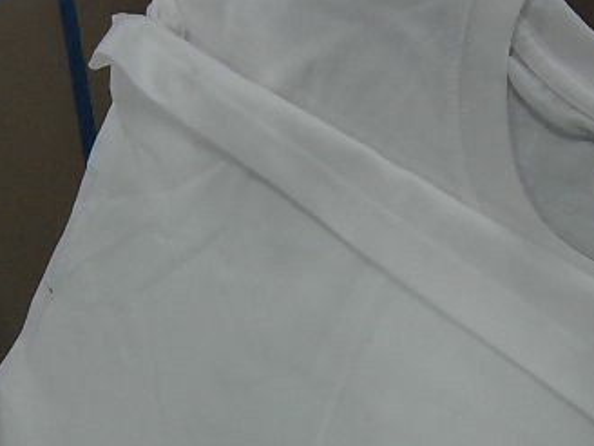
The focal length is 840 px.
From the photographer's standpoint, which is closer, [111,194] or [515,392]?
[515,392]

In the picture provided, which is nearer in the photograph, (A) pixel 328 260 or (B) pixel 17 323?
(A) pixel 328 260

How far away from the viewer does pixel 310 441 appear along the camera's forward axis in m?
0.36

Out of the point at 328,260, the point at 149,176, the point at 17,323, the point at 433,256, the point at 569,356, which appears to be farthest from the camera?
the point at 17,323

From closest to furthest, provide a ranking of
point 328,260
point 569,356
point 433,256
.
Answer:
point 569,356
point 433,256
point 328,260

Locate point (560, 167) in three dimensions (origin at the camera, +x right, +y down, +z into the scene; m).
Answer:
(0.100, -0.021, 0.313)

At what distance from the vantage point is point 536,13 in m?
0.31

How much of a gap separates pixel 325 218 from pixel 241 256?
0.05 metres

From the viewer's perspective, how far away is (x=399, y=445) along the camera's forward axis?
13.32 inches

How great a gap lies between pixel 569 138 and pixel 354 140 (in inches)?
3.44

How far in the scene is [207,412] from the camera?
38.1 cm

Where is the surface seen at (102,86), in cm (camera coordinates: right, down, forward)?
(-9.7, -6.8, 42.8)

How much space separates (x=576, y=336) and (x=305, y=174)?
0.421ft

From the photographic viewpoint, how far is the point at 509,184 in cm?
31.8

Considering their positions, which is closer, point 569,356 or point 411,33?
point 569,356

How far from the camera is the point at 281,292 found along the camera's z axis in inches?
14.41

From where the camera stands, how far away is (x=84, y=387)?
412mm

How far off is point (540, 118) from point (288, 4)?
0.12 meters

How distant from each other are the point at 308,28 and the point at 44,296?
192mm

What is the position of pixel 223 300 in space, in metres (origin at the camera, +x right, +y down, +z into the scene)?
(-0.033, 0.035, 0.380)

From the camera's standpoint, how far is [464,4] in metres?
0.32

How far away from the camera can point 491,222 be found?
32.1cm

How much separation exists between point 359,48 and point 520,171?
85 millimetres
